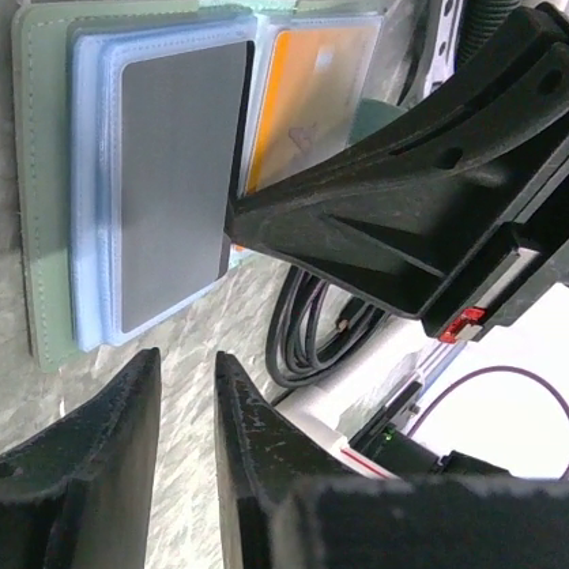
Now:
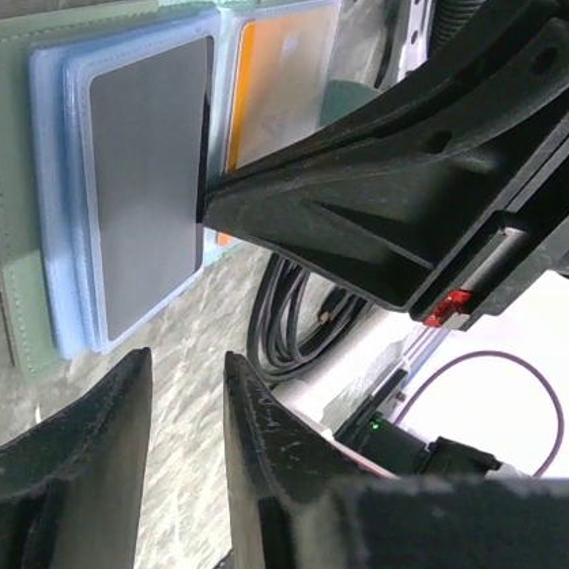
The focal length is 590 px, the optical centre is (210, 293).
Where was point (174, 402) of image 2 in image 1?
[193, 403]
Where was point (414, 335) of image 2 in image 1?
[430, 347]
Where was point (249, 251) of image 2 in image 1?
[271, 257]
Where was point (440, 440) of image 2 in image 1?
[453, 454]
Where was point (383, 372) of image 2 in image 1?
[397, 383]
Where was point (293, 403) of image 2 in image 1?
[308, 409]
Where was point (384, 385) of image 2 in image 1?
[398, 397]
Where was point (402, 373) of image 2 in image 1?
[416, 386]
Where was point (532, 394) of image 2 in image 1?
[548, 411]
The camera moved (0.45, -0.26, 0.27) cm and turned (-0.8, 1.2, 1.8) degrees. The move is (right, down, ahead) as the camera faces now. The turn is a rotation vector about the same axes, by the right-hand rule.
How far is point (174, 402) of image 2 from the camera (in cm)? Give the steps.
Same point in image 1: (193, 403)
Lens distortion: small
With the camera's turn undone = (193, 403) rotated by (0.8, -1.2, -1.8) degrees = (184, 395)
Disparity in x = 184 − 174 = 10 px
Pixels from centre = 184 − 210 = -26 px
Depth = (focal length × move right − pixels from centre × move ahead) / disparity = (590 × 0.45 − (-26) × 0.27) / 10 = (265.5 − (-7.02)) / 10 = 272.52 / 10 = 27.3 cm
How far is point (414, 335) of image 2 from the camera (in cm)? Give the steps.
Same point in image 1: (430, 347)
Lens distortion: small
With the camera's turn undone = (430, 347) rotated by (0.8, -1.2, -1.8) degrees = (417, 332)
Disparity in x = 417 − 414 = 3 px, too small to triangulate
Estimated depth ≈ 64.7 cm
